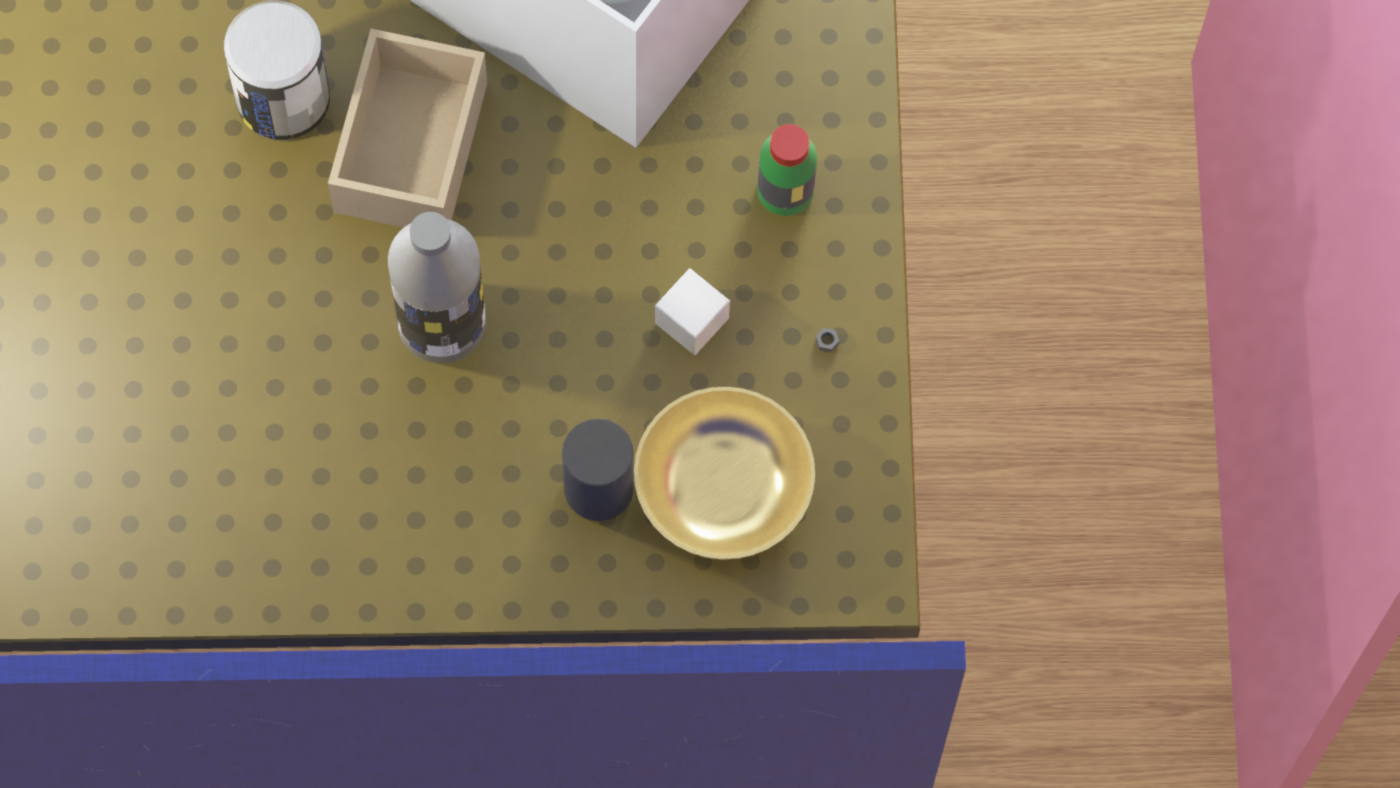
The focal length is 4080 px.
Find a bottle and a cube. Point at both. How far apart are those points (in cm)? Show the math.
Bottle: at (787, 171), depth: about 313.7 cm
Cube: at (692, 311), depth: about 313.6 cm
Offset across the image: about 13.0 cm
Depth offset = 313.7 - 313.6 = 0.1 cm
Straight-line distance = sqrt(offset across the image^2 + depth offset^2) = sqrt(13.0^2 + 0.1^2) = 13.0 cm
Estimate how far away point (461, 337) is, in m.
3.122
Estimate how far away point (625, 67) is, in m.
3.093
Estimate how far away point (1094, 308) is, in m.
3.952
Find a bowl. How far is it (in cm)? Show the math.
Pixel: (724, 472)
Edges: (662, 410), (785, 534)
Size in pixels = sqrt((785 - 662)^2 + (534 - 410)^2) = 175 px
Actual size: about 13.4 cm
Distance = focal length * actual size / size in pixels = 4080 * 13.4 / 175 = 312.4 cm
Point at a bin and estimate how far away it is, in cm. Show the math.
Pixel: (407, 129)
Edges: (384, 222), (431, 41)
Size in pixels = sqrt((431 - 384)^2 + (222 - 41)^2) = 187 px
Actual size: about 14.7 cm
Distance = focal length * actual size / size in pixels = 4080 * 14.7 / 187 = 320.7 cm
